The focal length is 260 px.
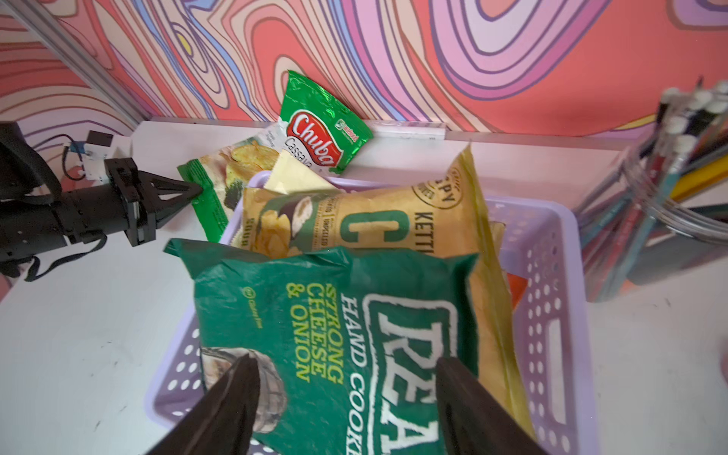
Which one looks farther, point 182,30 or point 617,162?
point 182,30

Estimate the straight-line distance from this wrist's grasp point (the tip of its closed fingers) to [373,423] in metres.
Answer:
0.085

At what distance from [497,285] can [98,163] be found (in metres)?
0.459

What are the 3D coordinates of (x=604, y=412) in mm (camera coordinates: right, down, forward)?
(226, 154, 228)

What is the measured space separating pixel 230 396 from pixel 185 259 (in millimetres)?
134

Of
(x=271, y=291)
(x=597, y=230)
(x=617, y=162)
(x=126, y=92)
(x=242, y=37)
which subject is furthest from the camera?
(x=126, y=92)

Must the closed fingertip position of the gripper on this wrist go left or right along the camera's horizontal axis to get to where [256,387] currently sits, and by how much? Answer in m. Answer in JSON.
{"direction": "left", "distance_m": 0.036}

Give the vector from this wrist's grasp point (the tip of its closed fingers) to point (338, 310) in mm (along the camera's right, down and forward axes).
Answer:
(-9, -4, 57)

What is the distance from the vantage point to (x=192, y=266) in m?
0.173

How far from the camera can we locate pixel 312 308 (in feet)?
0.520

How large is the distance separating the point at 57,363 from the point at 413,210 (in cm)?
50.5

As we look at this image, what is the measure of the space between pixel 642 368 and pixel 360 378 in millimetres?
279

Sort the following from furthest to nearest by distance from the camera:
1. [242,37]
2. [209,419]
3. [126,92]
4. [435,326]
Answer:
[126,92]
[242,37]
[435,326]
[209,419]

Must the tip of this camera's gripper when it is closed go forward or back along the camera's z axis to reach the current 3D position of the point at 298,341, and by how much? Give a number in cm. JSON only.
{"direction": "forward", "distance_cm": 7.1}

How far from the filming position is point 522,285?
0.228 metres

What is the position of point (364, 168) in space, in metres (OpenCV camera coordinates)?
(0.019, -0.087, 0.403)

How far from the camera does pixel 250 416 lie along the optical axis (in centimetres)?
8.7

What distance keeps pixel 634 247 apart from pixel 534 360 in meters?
0.114

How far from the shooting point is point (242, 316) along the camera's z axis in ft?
0.562

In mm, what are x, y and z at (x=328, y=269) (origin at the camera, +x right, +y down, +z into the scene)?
(-14, 23, 148)

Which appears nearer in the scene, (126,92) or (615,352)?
(615,352)

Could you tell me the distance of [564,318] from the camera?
0.648ft

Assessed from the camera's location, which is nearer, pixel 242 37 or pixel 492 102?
pixel 492 102

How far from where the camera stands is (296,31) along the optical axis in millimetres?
374

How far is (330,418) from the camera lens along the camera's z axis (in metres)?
0.170

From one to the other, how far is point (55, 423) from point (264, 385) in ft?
1.128

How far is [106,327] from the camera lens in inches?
13.93
